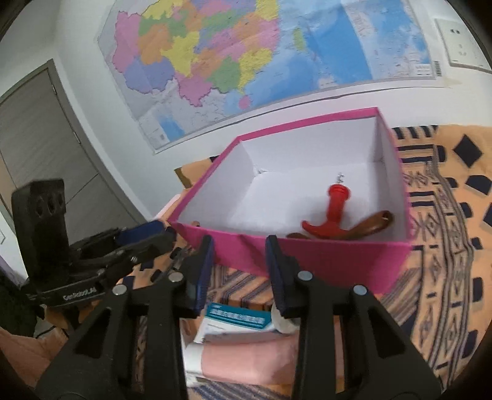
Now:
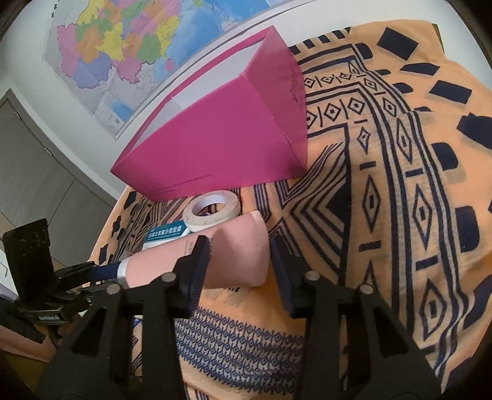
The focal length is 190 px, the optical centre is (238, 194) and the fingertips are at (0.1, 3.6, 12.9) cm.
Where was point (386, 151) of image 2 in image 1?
[445, 284]
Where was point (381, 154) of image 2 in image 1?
[442, 287]
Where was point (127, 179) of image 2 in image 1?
[180, 232]
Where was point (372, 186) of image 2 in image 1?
[430, 314]
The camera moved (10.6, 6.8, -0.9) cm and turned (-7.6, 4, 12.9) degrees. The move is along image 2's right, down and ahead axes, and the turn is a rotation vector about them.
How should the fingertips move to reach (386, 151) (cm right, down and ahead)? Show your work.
In image 1: (445, 284)
Lens distortion: too large to triangulate
Depth by eye ≈ 11.9 cm
Right of the camera ≈ 12.1 cm
Down from the camera ≈ -3.5 cm
Offset = (right, down, depth) − fingertips = (12.1, -3.5, 11.9) − (0.1, 3.6, 12.9) = (12.0, -7.1, -1.0) cm
Would closing now pinch that exact spot? no
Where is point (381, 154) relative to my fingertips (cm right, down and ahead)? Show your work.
In image 1: (442, 287)
Lens distortion: too large to triangulate
Depth by eye ≈ 12.1 cm
Right of the camera ≈ 11.6 cm
Down from the camera ≈ -3.2 cm
Offset = (right, down, depth) − fingertips = (11.6, -3.2, 12.1) − (0.1, 3.6, 12.9) = (11.5, -6.8, -0.8) cm
Would closing now pinch that exact spot? no
